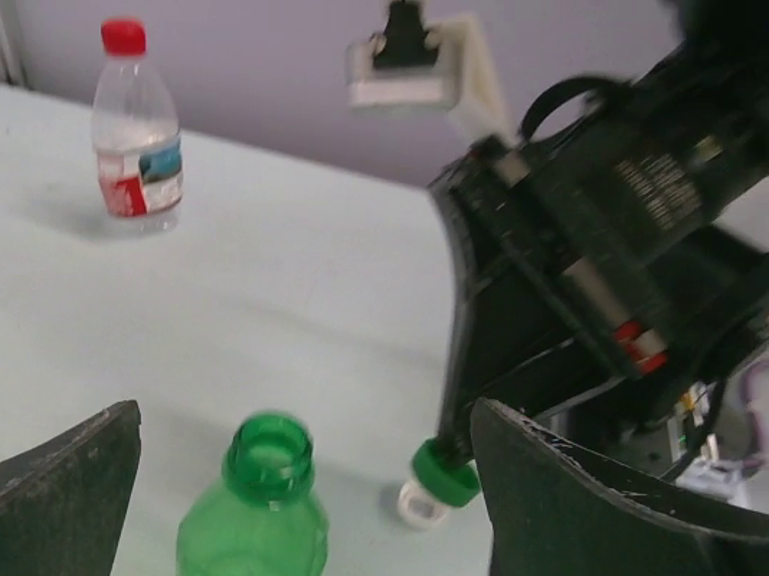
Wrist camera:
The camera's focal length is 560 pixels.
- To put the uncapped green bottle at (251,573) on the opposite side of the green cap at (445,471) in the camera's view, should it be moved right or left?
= right
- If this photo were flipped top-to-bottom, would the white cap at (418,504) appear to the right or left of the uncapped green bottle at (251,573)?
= right
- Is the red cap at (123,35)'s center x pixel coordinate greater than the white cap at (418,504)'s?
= no
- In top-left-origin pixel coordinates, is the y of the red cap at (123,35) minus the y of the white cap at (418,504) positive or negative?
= negative
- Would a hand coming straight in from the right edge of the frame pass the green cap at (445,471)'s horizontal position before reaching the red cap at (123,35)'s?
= yes
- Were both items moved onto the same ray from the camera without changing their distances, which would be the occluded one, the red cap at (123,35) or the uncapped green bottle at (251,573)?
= the red cap
